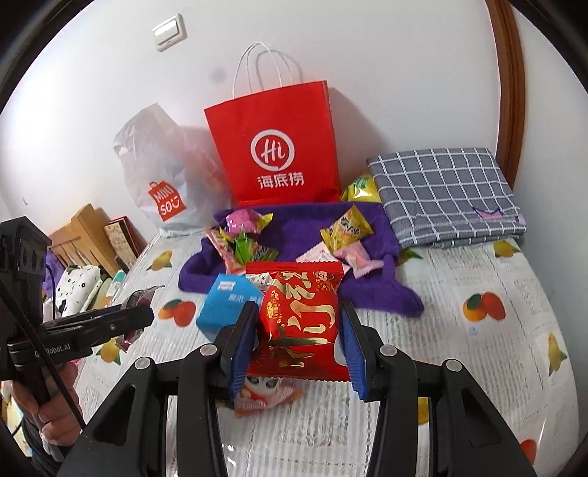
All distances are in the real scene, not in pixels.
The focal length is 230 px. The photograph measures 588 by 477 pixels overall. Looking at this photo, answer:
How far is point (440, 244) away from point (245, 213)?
0.351m

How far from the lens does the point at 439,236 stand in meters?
0.319

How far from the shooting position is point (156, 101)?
41.0cm

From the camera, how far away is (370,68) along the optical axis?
0.341 m

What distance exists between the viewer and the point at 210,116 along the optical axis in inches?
13.82

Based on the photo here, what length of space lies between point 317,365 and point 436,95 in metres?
0.556

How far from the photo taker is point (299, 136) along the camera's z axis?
365 mm

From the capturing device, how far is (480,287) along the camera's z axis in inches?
10.33

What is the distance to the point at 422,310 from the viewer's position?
10.15 inches

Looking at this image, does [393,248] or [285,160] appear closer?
[393,248]

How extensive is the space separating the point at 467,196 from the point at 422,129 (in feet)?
0.600

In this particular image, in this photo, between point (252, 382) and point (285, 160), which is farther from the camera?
point (285, 160)

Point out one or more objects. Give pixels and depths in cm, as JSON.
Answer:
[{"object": "red packet", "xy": [301, 316], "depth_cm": 10.0}, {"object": "orange-and-white packet", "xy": [265, 394], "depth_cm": 18.7}]

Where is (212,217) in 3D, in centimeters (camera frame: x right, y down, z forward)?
(-19.7, -7.5, 48.9)

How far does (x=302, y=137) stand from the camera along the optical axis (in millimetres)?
365

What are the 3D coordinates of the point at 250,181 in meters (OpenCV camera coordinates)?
(-0.098, -0.142, 0.446)

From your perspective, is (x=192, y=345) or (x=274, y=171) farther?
(x=274, y=171)

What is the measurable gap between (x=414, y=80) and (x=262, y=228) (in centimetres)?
46.4
